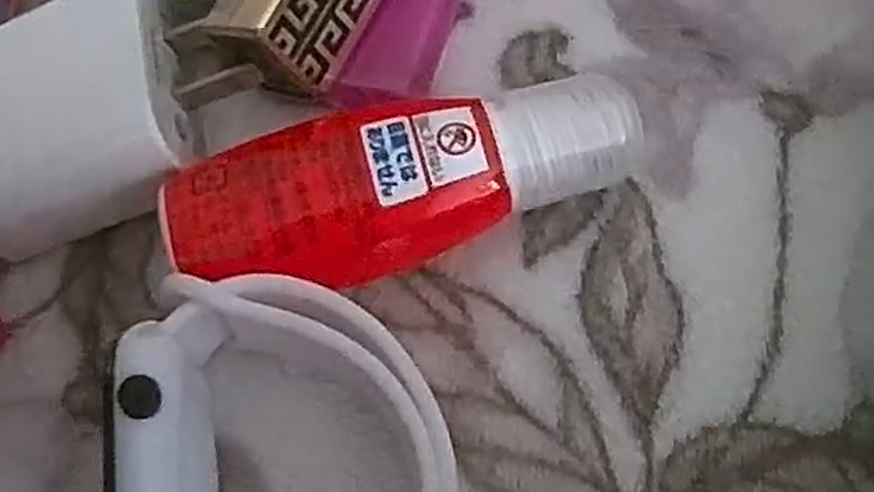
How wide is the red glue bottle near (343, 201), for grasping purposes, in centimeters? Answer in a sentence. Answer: The red glue bottle near (343, 201) has a width of 2.5 cm.
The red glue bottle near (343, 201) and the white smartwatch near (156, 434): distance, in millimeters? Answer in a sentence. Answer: The red glue bottle near (343, 201) and the white smartwatch near (156, 434) are 45 mm apart.
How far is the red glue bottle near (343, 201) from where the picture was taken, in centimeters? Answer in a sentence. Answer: Seen from the camera, the red glue bottle near (343, 201) lies at a depth of 13.0 cm.
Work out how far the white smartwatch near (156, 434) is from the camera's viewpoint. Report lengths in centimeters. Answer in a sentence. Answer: The depth of the white smartwatch near (156, 434) is 11.0 cm.
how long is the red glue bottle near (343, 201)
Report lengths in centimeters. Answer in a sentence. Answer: Tip to tip, the red glue bottle near (343, 201) measures about 8.0 cm.
